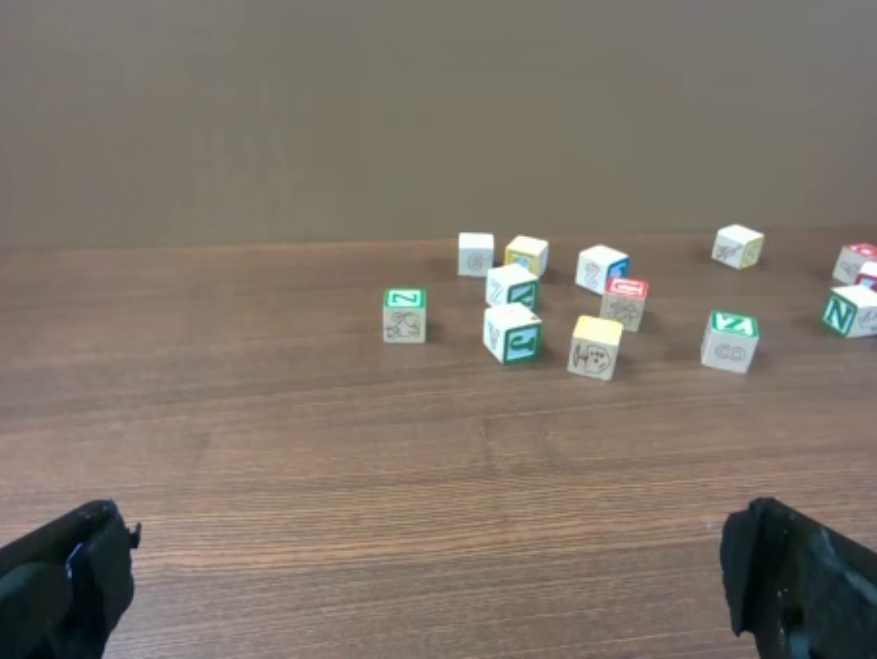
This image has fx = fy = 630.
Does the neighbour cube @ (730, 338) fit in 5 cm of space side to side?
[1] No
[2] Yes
[2] Yes
